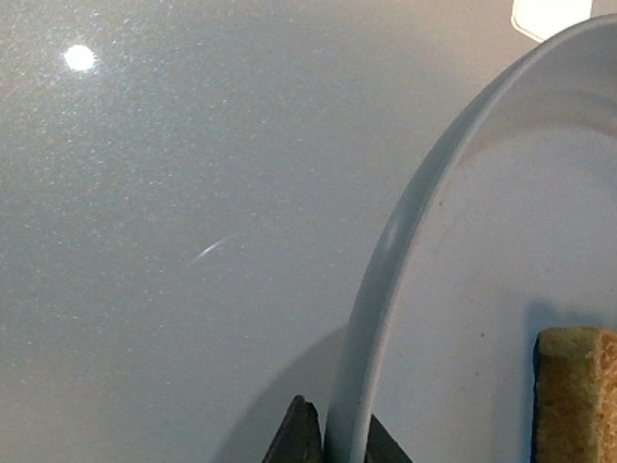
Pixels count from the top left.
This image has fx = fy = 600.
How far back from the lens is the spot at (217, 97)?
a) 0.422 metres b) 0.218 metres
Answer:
b
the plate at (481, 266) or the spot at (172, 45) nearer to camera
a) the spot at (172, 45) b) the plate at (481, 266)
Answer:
b
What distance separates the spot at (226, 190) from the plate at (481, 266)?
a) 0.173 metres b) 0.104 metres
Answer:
b
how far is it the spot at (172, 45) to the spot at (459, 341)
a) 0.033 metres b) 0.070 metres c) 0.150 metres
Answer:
c
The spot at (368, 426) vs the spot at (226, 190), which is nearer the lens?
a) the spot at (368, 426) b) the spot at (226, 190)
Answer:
a
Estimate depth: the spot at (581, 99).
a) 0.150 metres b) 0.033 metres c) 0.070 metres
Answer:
a
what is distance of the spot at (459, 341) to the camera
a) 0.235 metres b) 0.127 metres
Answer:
b
